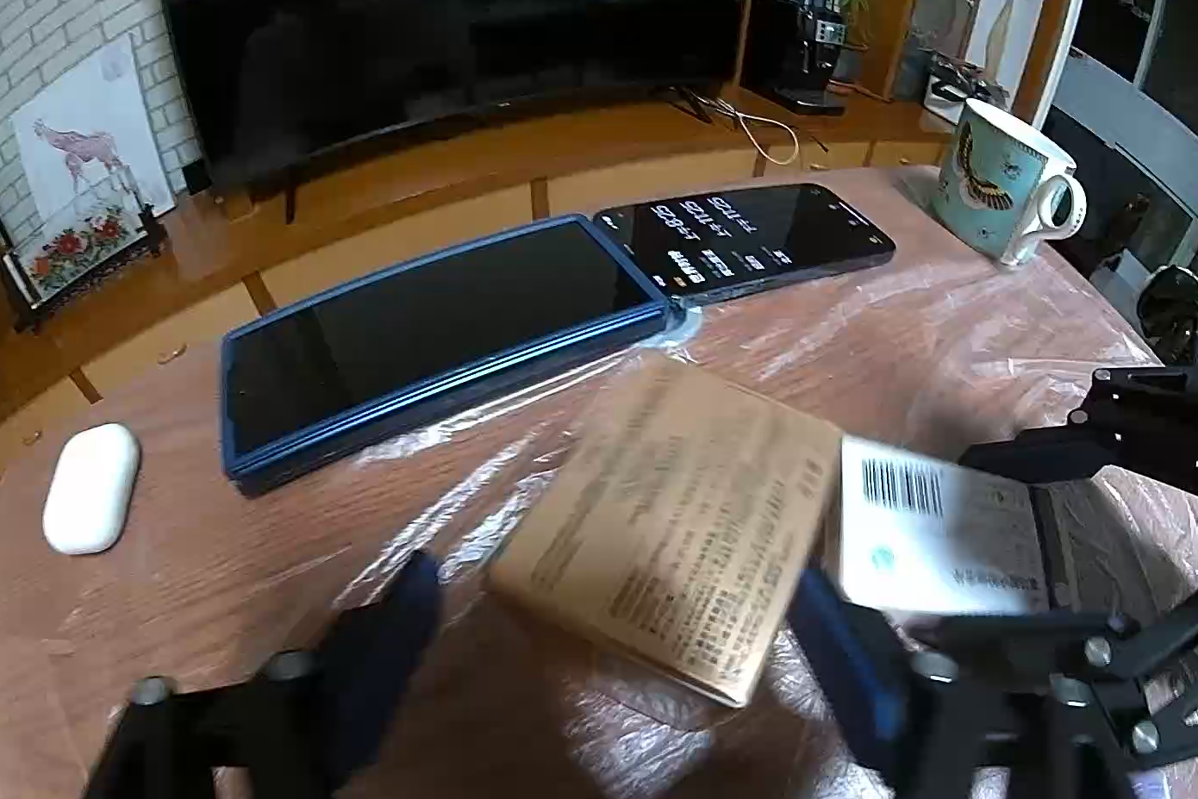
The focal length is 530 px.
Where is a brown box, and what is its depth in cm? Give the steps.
Position in the image: (668, 544)
Edges: (566, 463), (798, 574)
Apparent size = √((798 - 566)² + (574 - 463)²) = 257 px
Physical size ≈ 4.4 cm
Distance from the camera = focal length · physical size / apparent size = 530 · 4.4 / 257 = 9.1 cm
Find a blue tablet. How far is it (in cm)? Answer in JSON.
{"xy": [386, 353], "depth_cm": 16.1}
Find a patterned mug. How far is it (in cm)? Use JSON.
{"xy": [1003, 178], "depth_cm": 22.0}
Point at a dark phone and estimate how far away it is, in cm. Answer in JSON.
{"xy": [716, 245], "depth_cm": 21.7}
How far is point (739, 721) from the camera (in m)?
0.115
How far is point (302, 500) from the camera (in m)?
0.145
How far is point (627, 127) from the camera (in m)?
1.017
